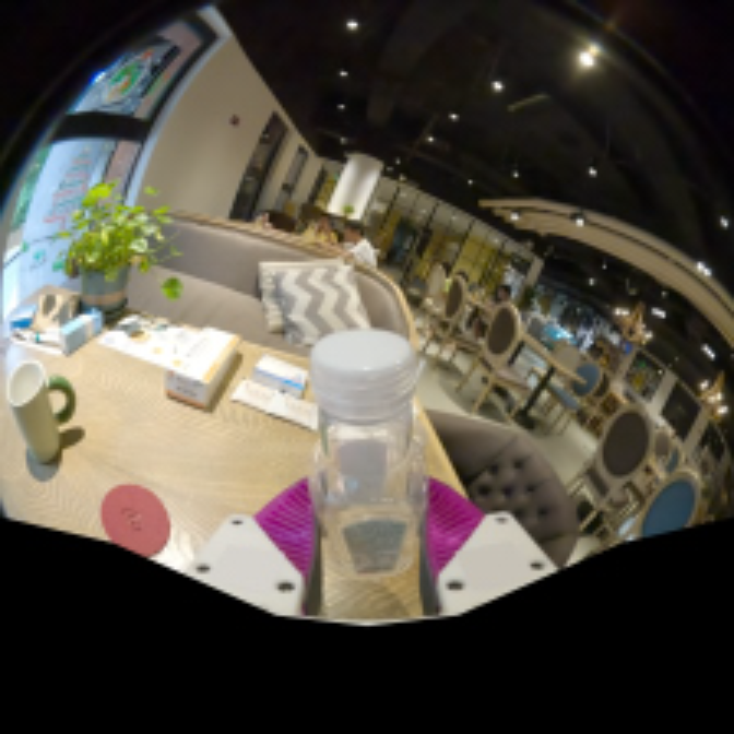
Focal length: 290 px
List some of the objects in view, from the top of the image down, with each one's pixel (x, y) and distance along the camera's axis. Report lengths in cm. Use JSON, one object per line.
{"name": "gray sofa", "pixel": [221, 260], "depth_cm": 127.6}
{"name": "chevron pillow", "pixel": [267, 270], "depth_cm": 127.7}
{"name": "chevron pillow", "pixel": [316, 303], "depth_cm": 119.5}
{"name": "round back chair", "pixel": [502, 332], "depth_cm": 221.0}
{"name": "round back chair", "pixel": [568, 355], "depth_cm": 311.6}
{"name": "tissue box", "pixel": [208, 358], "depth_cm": 39.1}
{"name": "tissue box", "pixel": [280, 375], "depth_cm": 48.7}
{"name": "round back chair", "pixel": [588, 375], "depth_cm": 265.2}
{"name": "gray tufted armchair", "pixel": [499, 466], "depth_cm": 78.4}

